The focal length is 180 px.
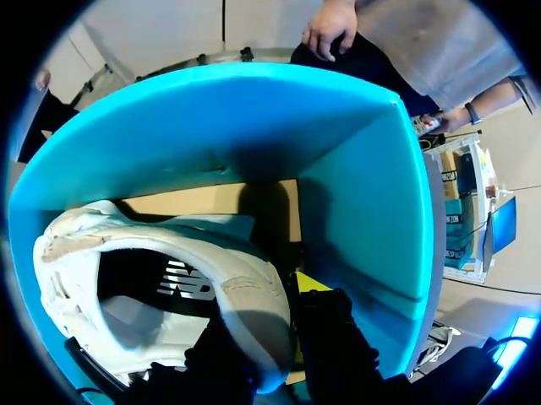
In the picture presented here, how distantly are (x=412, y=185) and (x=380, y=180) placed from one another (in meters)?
0.017

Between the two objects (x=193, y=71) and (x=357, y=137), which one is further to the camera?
(x=357, y=137)

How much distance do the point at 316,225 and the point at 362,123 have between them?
91 millimetres

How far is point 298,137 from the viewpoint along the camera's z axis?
79mm

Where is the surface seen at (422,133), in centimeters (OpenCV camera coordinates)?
(41.6, -22.1, 37.5)

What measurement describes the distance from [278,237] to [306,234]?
28mm

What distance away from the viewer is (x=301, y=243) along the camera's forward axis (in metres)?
0.178

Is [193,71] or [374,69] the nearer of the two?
[193,71]

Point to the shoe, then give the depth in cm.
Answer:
(153, 279), 10.9 cm

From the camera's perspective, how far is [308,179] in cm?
14.3

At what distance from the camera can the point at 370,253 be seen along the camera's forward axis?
76 mm

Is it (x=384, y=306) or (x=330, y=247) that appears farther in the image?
(x=330, y=247)

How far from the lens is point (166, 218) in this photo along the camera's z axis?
0.150 m

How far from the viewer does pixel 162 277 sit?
0.112 meters

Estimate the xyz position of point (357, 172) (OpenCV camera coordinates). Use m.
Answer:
(0.036, -0.017, 0.080)

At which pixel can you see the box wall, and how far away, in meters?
(363, 203), 0.078 meters

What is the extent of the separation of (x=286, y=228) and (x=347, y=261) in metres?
0.086

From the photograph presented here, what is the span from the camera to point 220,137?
0.069 metres

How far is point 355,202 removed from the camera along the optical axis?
0.281 feet
